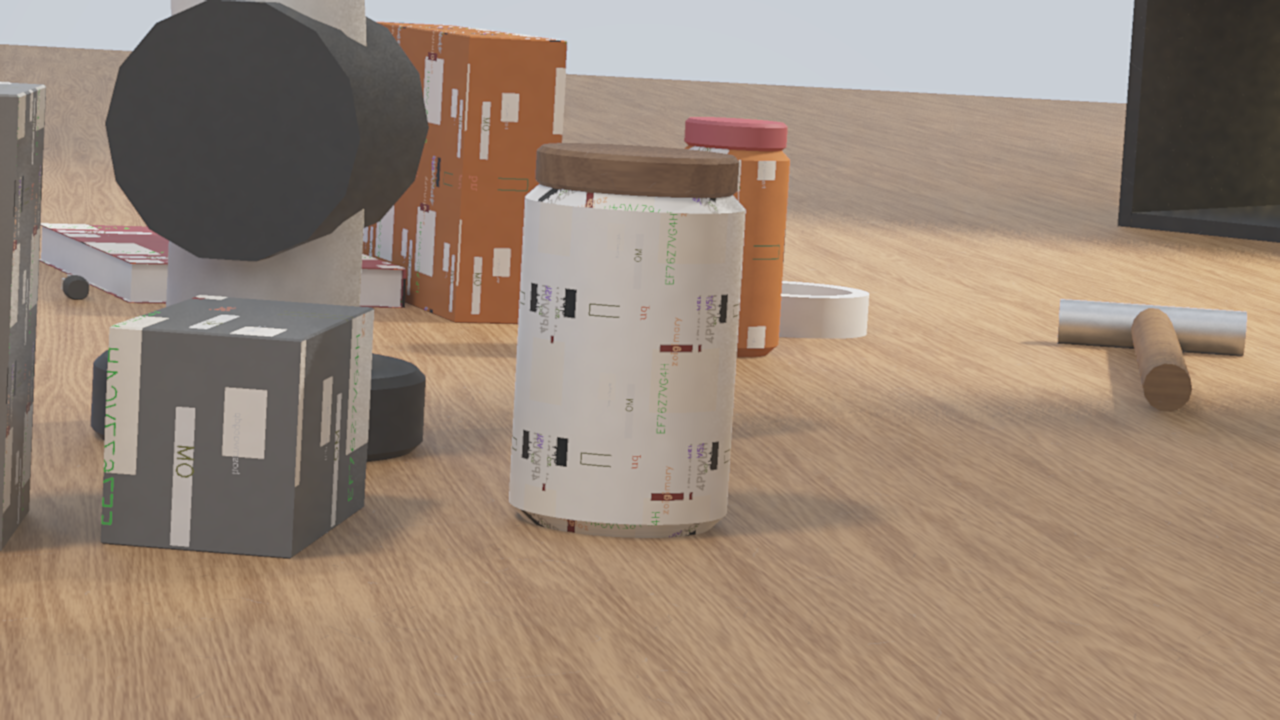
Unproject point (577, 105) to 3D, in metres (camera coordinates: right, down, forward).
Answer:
(-0.087, -0.355, 5.031)

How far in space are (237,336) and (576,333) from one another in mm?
144

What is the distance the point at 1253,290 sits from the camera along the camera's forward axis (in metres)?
2.612

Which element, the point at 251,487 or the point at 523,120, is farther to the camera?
the point at 523,120

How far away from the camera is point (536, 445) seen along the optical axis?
1351 mm

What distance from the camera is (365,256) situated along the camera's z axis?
219.5 cm

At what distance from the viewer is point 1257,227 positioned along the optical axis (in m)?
3.129

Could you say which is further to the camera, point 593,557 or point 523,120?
point 523,120

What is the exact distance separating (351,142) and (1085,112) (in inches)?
177.78

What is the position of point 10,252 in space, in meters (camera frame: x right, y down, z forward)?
(-0.214, -0.037, 1.225)

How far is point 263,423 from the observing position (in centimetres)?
125.3

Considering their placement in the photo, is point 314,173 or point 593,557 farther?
point 314,173

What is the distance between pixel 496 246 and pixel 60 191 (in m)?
0.906

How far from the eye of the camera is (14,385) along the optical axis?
4.103 ft

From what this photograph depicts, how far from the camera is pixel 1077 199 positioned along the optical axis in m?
3.563

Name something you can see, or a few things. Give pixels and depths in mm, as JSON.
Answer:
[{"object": "box", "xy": [472, 167], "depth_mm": 2059}]

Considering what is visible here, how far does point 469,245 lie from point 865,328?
24.6 cm

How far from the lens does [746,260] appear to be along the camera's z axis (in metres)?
1.964
